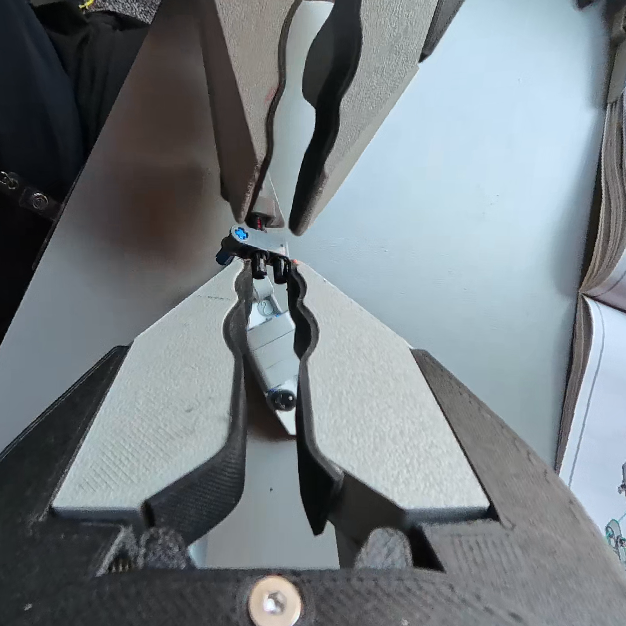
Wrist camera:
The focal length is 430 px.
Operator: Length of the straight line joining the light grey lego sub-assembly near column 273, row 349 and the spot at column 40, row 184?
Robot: 20.1 cm
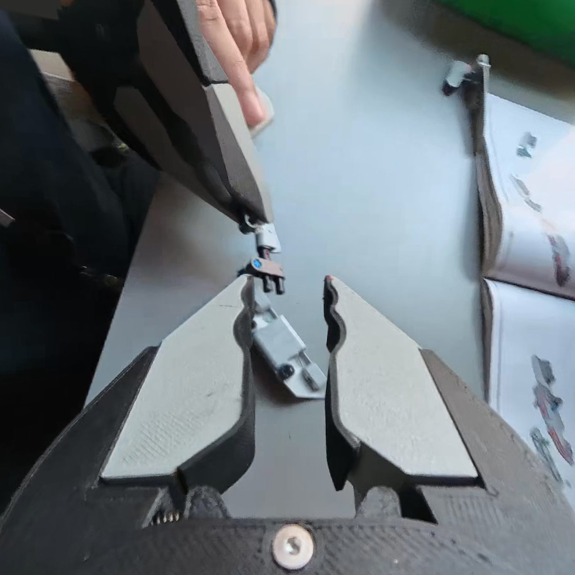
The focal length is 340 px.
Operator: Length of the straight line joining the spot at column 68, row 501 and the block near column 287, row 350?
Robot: 13.5 cm
